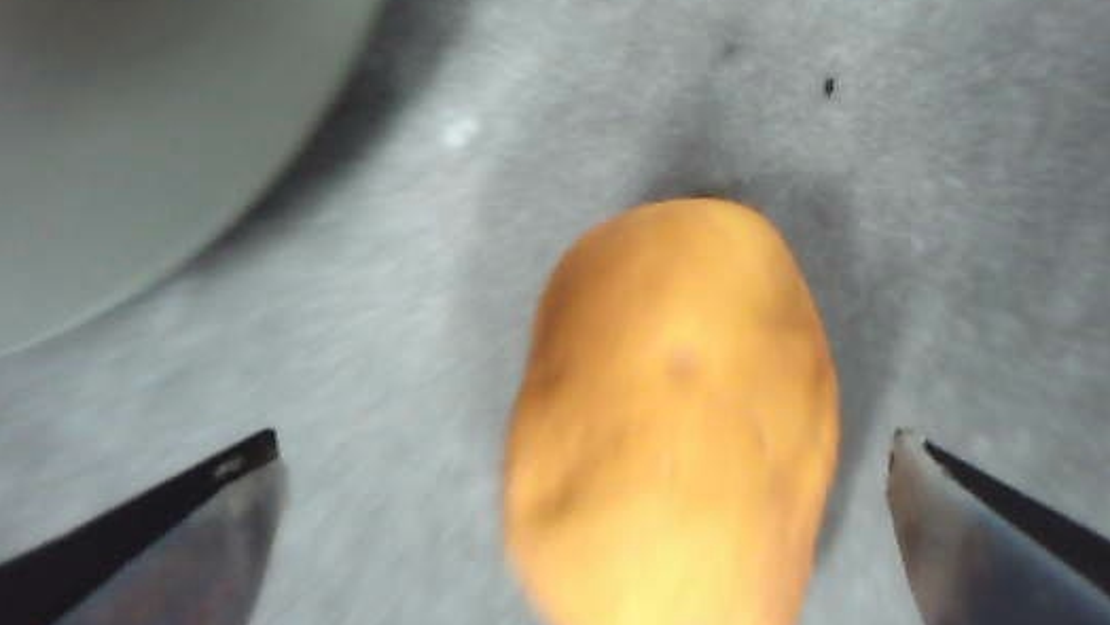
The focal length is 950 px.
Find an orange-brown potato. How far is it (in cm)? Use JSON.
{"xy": [678, 412], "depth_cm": 14.7}
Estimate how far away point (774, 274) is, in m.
0.164
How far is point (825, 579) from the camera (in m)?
0.209
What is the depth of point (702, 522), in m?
0.143
